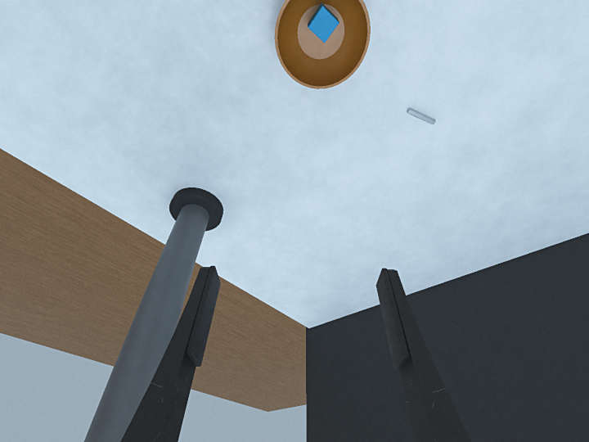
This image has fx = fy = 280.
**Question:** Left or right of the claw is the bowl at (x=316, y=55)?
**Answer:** right

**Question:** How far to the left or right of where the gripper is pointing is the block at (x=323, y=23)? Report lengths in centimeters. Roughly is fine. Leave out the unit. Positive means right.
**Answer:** 2

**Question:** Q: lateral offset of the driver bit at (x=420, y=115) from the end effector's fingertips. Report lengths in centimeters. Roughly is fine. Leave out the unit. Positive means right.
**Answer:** 16

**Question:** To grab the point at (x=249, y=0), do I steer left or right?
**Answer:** left

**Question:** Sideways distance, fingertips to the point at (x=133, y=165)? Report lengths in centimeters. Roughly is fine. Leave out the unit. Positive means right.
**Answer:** -26

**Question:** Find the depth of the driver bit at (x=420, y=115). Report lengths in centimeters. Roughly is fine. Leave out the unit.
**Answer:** 38

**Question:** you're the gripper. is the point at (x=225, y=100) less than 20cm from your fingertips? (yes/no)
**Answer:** No

